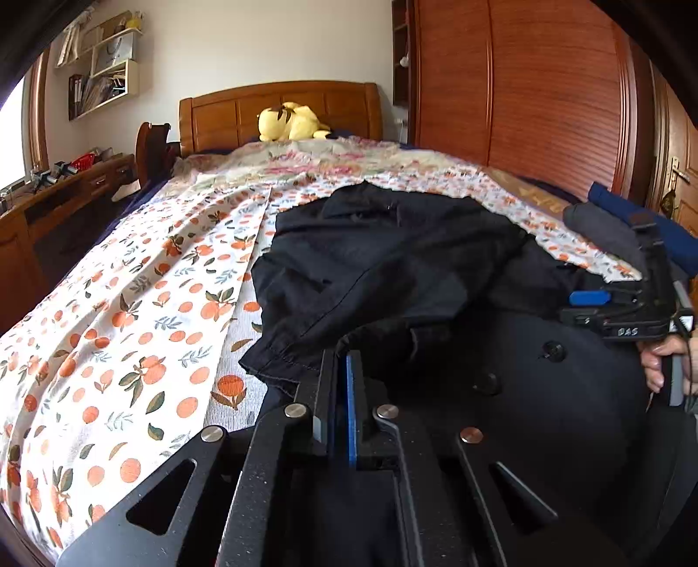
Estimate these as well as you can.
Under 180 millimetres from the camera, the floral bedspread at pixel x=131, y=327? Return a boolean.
False
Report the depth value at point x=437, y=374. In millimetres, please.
166 millimetres
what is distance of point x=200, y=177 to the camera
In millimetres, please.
934 millimetres
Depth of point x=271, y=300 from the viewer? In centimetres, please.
24.9 centimetres
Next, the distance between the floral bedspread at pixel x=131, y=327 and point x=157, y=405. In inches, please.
5.4 inches
